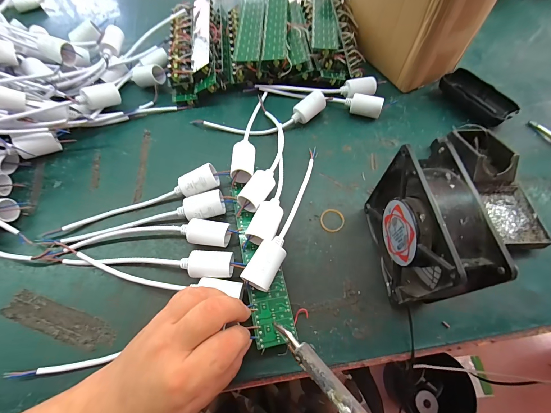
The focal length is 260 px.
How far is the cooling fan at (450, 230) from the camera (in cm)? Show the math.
Opposite edges: (406, 145), (450, 298)
Actual size ≈ 15.1 cm
Size in the image = √((450 - 406)² + (298 - 145)²) = 159 px
Depth = focal length × actual size / size in the image = 260 × 15.1 / 159 = 24.7 cm
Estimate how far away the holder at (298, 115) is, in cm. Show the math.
Opposite edges: (202, 125), (324, 95)
Actual size ≈ 18.1 cm
Size in the image = √((324 - 202)² + (125 - 95)²) = 126 px
Depth = focal length × actual size / size in the image = 260 × 18.1 / 126 = 37.3 cm
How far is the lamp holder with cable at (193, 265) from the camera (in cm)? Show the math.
Opposite edges: (62, 263), (232, 263)
Actual size ≈ 18.1 cm
Size in the image = 232 - 62 = 170 px
Depth = focal length × actual size / size in the image = 260 × 18.1 / 170 = 27.7 cm
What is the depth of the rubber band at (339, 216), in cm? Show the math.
Opposite edges: (319, 220), (345, 220)
Actual size ≈ 3.1 cm
Size in the image = 345 - 319 = 26 px
Depth = focal length × actual size / size in the image = 260 × 3.1 / 26 = 31.0 cm
